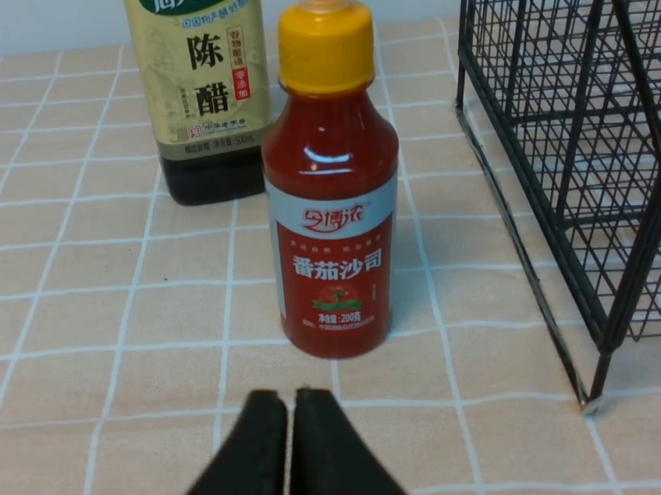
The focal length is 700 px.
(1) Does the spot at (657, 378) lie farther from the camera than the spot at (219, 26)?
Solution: no
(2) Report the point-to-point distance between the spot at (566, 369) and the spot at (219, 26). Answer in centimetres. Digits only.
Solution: 21.8
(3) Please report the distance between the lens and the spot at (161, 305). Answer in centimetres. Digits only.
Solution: 32.8
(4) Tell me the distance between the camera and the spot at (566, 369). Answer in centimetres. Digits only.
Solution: 29.3
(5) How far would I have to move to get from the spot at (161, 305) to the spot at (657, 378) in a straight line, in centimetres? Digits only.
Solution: 21.3
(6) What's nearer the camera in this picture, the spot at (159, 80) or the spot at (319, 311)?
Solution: spot at (319, 311)
